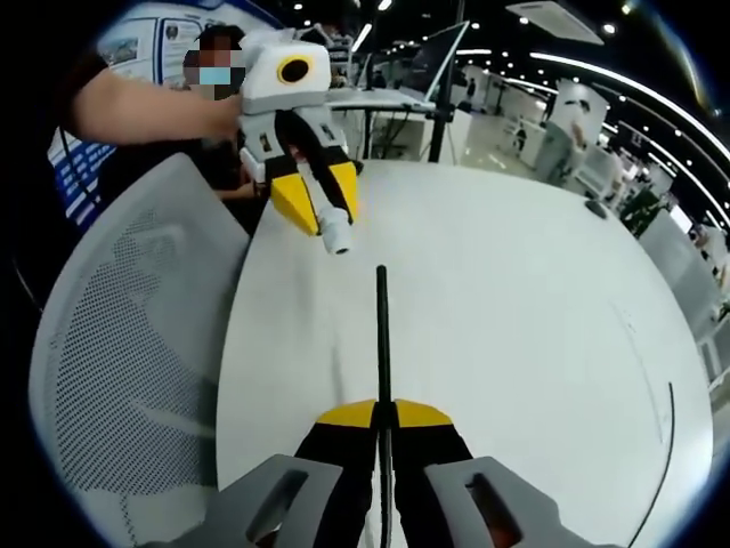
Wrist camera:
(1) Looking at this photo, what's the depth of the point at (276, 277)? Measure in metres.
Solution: 0.263 m
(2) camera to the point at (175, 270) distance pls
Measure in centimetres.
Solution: 18.6 cm
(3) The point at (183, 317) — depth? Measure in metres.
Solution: 0.184 m
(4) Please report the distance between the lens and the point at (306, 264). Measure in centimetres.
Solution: 28.1 cm
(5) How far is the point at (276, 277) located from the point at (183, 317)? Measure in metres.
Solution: 0.118 m
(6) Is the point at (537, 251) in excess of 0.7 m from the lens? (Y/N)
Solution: N
